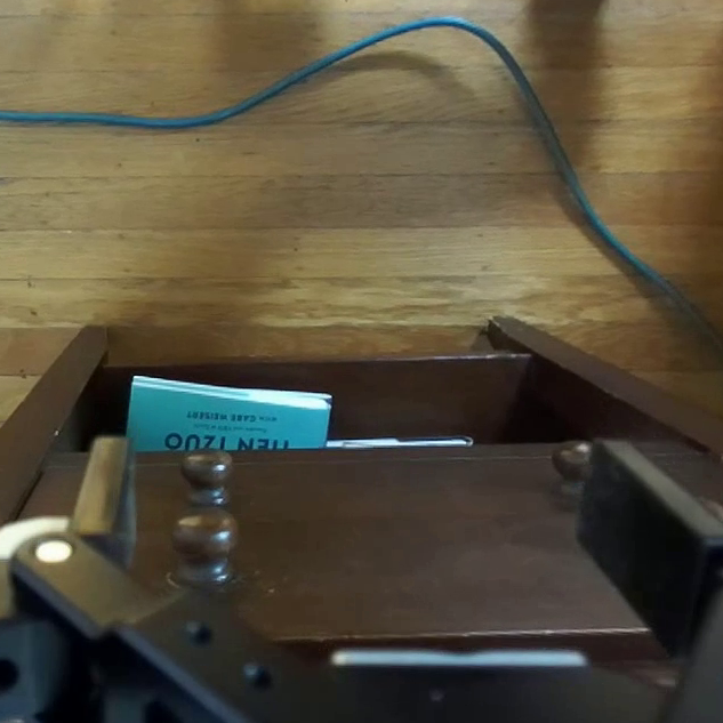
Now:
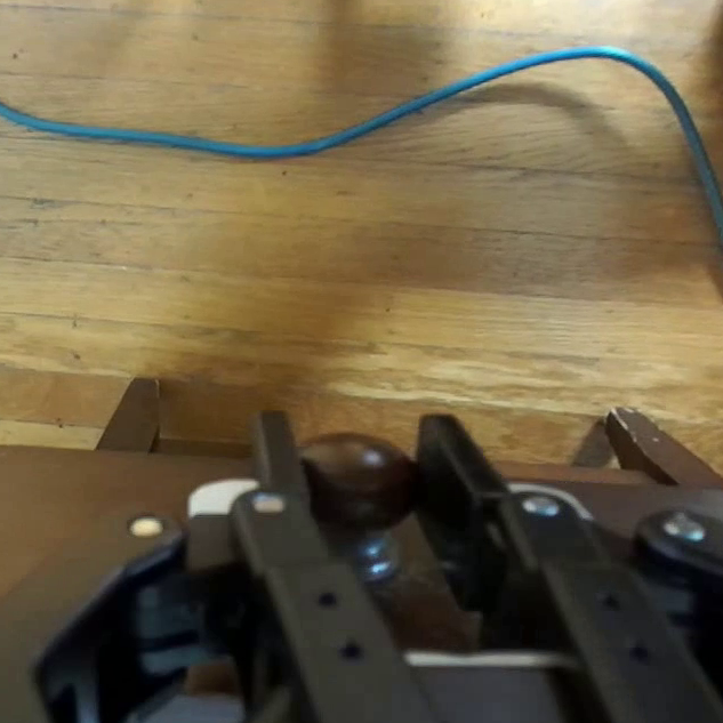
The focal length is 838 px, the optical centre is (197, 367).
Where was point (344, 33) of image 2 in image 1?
[235, 21]
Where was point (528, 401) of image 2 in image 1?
[420, 319]
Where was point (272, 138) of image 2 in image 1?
[185, 111]
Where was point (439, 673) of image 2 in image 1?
on the gripper
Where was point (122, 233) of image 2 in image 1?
[65, 202]
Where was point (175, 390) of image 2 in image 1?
[120, 335]
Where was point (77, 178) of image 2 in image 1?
[22, 157]
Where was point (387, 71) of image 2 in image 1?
[274, 48]
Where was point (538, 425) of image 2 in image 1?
[432, 338]
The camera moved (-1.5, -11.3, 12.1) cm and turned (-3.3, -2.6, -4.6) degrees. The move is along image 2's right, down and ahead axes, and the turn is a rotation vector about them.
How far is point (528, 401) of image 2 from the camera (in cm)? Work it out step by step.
In image 1: (420, 319)
Lens distortion: small
Without the rotation = (420, 319) rotated by (3.3, 2.6, 4.6) degrees = (467, 289)
Parallax in y = 289 − 401 = -112 px
Pixels from centre = 289 − 367 = -78 px
Depth = (focal length × move down − pixels from centre × move ahead) / parallax = (838 × (-11.3) − (-78) × 12.1) / (-112) = (-9469.4 − (-943.8)) / (-112) = -8525.6 / (-112) = 76.1 cm
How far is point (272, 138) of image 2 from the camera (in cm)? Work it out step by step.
In image 1: (185, 111)
Lens distortion: small
Without the rotation = (185, 111) rotated by (3.3, 2.6, 4.6) degrees = (246, 58)
Parallax in y = 58 − 138 = -80 px
Pixels from centre = 58 − 367 = -309 px
Depth = (focal length × move down − pixels from centre × move ahead) / parallax = (838 × (-11.3) − (-309) × 12.1) / (-80) = (-9469.4 − (-3738.9)) / (-80) = -5730.5 / (-80) = 71.6 cm
